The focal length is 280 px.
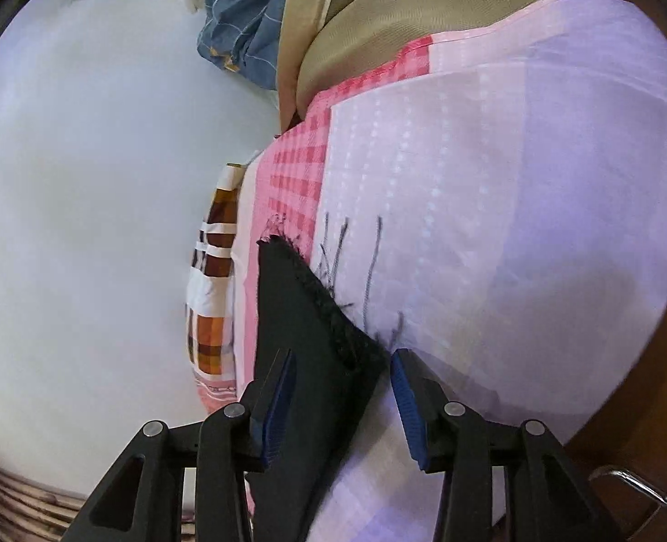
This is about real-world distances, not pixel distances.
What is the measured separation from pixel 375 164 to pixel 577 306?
0.324 ft

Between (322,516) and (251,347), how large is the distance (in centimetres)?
30.2

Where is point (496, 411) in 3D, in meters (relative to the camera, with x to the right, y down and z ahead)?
(0.050, 0.043, 0.068)

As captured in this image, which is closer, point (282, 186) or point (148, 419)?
point (282, 186)

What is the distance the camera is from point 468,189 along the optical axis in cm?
7.8

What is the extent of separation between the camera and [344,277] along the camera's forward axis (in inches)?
5.71

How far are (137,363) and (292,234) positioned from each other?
0.858 metres

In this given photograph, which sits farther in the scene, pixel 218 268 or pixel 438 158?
pixel 218 268

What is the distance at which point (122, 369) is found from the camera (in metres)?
0.707

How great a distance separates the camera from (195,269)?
69.0 centimetres

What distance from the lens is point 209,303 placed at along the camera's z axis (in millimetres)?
646

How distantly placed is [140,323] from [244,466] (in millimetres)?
870

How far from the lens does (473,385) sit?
0.253 ft

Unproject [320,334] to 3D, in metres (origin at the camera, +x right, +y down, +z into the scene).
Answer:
(-0.007, 0.035, 0.153)

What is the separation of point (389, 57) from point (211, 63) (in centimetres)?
65.8

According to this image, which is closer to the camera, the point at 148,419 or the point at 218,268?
the point at 218,268

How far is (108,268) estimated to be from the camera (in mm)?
625

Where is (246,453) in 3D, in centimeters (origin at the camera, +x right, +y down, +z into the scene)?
(-2.3, 4.7, 6.0)

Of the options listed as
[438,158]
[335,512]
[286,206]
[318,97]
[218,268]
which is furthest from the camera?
[218,268]

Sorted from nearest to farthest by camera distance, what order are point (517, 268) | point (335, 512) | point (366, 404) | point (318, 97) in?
1. point (517, 268)
2. point (366, 404)
3. point (335, 512)
4. point (318, 97)

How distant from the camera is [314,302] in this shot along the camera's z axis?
167 mm

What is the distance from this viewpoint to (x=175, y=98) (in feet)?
1.874

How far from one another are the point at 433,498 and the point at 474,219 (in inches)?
4.28
